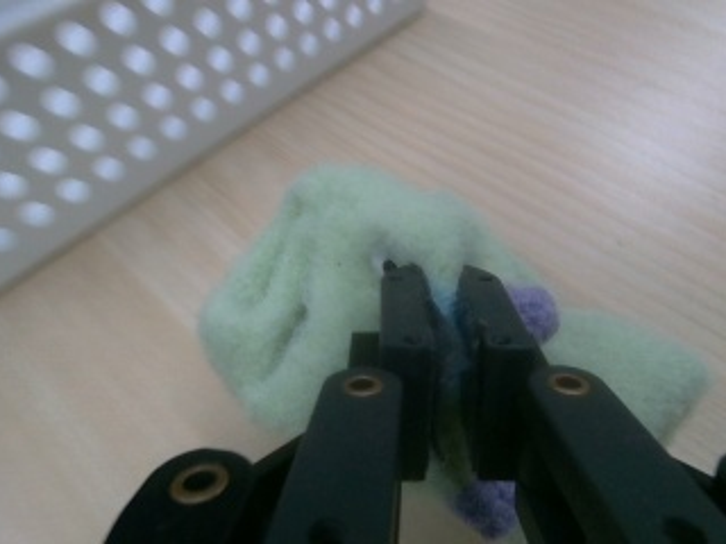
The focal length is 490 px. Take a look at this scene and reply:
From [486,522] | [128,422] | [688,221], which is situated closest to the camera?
[486,522]

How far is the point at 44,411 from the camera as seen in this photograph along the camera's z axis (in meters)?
0.163

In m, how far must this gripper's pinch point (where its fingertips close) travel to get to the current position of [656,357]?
0.058

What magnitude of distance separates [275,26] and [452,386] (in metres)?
0.185

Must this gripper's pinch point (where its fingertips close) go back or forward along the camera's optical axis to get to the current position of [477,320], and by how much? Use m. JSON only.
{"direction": "back", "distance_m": 0.031}

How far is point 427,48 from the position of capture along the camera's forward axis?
0.255 metres

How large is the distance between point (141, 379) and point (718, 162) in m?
0.241

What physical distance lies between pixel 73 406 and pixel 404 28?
0.235 m

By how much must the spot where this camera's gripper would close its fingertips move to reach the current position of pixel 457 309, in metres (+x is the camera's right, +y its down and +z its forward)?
(0.003, 0.001, -0.018)

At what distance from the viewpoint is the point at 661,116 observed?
218 millimetres

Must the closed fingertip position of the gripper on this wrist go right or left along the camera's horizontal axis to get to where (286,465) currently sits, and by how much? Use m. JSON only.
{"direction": "left", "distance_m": 0.025}

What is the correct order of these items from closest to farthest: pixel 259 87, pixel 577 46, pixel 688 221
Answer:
pixel 688 221
pixel 259 87
pixel 577 46

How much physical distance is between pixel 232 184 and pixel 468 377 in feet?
0.523

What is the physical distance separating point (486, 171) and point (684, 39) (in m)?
0.146

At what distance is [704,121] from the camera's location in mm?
215

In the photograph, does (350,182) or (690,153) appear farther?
(690,153)

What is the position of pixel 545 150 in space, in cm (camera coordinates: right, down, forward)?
(8.0, -5.3, 21.0)

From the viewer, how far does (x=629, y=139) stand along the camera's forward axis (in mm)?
211

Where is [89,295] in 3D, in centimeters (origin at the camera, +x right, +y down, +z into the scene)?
(-10.0, 0.9, 18.6)

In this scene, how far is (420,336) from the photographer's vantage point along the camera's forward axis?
7.6cm

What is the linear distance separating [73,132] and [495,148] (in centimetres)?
16.4

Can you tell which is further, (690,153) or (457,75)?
(457,75)

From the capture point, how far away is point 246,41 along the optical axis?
8.08 inches

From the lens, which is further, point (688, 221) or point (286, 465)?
point (688, 221)

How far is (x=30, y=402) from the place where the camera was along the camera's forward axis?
165 millimetres

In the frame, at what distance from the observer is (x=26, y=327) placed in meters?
0.181

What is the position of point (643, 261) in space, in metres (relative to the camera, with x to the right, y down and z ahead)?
(0.103, -0.004, 0.176)
